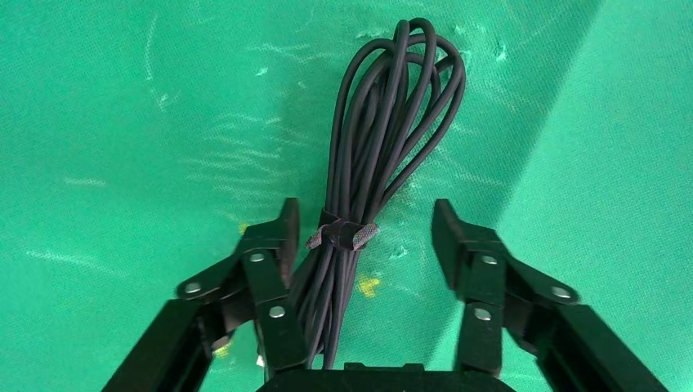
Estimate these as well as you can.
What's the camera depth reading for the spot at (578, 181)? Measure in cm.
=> 22.3
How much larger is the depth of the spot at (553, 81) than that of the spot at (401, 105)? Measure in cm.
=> 2.8
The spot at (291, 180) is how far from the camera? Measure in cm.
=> 21.8
